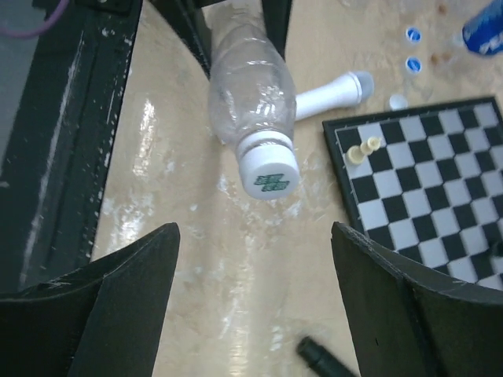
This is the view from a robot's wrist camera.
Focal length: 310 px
**If this photo were mirrored left to right, would the white microphone end up on the left half?
a. no b. yes**
b. yes

**If a tool sits on the right side of the white microphone in the camera's view and pushes it sideways, will the white microphone move away from the gripper?
a. yes b. no**
b. no

**Suppose someone insists the white microphone is not farther from the camera than the bottle at 252,105. Are they right or wrong?
a. right b. wrong**
b. wrong

